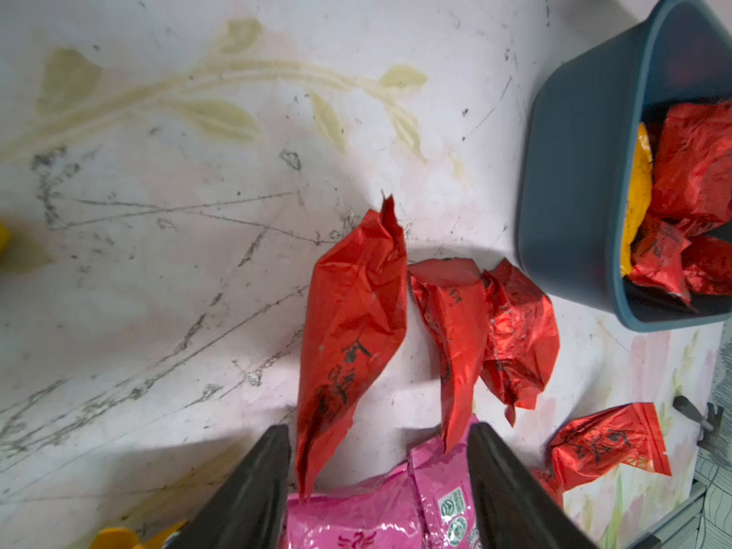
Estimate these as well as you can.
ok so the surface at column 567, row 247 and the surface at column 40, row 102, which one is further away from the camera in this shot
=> The surface at column 567, row 247.
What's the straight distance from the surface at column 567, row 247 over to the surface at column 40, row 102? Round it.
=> About 22 centimeters.
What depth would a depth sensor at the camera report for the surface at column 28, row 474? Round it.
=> About 11 centimeters.
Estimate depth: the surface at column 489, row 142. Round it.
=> About 18 centimeters.
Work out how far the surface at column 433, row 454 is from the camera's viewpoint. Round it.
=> About 18 centimeters.
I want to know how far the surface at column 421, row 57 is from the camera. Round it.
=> About 15 centimeters.
